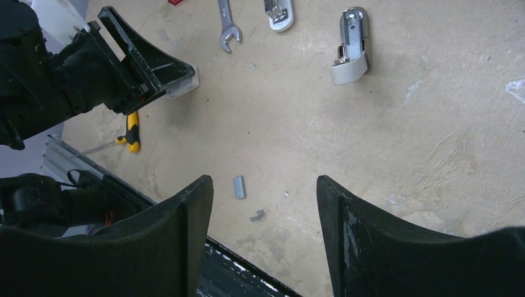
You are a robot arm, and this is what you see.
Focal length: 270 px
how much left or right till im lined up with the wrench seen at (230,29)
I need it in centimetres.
From here, 4.7 centimetres left.
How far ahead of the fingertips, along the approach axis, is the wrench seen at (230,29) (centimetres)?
26.5 centimetres from the fingertips.
